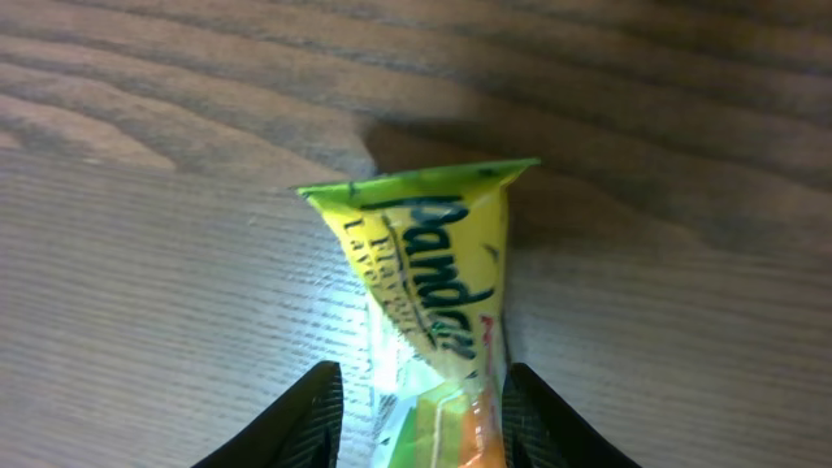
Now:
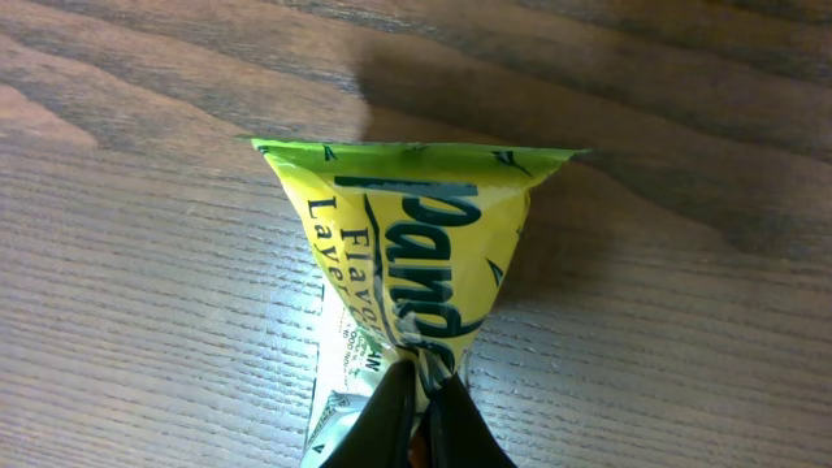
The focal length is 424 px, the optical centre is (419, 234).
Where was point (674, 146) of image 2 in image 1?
[651, 163]
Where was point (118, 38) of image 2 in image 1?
[197, 83]
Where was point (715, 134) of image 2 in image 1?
[685, 153]
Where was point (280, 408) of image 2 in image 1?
hidden
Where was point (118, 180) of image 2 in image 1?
[192, 197]
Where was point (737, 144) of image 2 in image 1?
[703, 161]
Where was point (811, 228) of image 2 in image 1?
[768, 228]
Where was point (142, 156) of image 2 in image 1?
[212, 178]
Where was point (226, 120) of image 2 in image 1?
[284, 147]
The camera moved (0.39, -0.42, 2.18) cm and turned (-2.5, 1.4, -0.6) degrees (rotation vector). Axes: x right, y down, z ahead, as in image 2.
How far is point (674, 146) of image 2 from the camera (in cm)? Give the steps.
Match in image 1: (651, 163)
Lens distortion: small
Without the rotation = (651, 163) rotated by (2.5, -1.4, 0.6) degrees = (640, 147)
Shift in x = 640 − 674 = -34 px
Pixels from centre = 640 − 419 = 221 px
Depth = (focal length × move right − pixels from centre × move ahead) ÷ shift = (424 × 0.39 − 221 × 2.18) ÷ (-34) = (165.36 − 481.78) ÷ (-34) = -316.42 ÷ (-34) = 9.3 cm
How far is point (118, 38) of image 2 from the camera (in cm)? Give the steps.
Match in image 1: (197, 83)
Lens distortion: small
Without the rotation = (197, 83) rotated by (2.5, -1.4, 0.6) degrees = (181, 57)
Shift in x = 181 − 118 = 63 px
Pixels from centre = 181 − 419 = -238 px
Depth = (focal length × move right − pixels from centre × move ahead) ÷ shift = (424 × 0.39 − (-238) × 2.18) ÷ 63 = (165.36 − (-518.84)) ÷ 63 = 684.2 ÷ 63 = 10.9 cm
